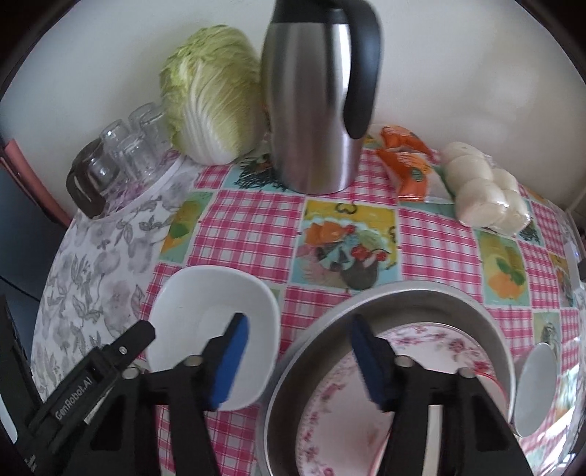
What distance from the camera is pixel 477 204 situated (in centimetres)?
21.0

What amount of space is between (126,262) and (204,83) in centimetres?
25.4

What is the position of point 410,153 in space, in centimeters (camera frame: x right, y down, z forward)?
(16.0, -14.8, 26.5)

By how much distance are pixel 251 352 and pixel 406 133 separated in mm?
371

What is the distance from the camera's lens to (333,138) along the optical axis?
21.6 cm

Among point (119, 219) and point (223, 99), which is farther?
point (119, 219)

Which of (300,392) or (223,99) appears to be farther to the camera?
(223,99)

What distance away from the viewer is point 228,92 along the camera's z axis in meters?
0.197

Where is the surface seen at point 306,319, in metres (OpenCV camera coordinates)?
(0.009, 0.060, 0.215)

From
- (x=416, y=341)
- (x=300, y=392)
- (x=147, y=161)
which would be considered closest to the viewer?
(x=300, y=392)

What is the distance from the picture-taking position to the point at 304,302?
0.728ft

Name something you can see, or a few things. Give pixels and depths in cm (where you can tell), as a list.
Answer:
- cabbage [212, 98]: 19.5 cm
- metal basin [422, 296]: 16.0 cm
- pink-flowered plate [432, 351]: 15.5 cm
- small white dish [534, 388]
- white squarish bowl [205, 307]: 20.6 cm
- steel thermos jug [312, 103]: 18.2 cm

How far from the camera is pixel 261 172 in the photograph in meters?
0.312

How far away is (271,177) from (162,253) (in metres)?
0.184

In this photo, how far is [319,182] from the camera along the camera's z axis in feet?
0.889

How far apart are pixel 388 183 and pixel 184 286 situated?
0.288 m

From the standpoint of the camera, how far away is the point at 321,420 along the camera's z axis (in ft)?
0.440

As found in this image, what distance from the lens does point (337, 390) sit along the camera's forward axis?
145 mm
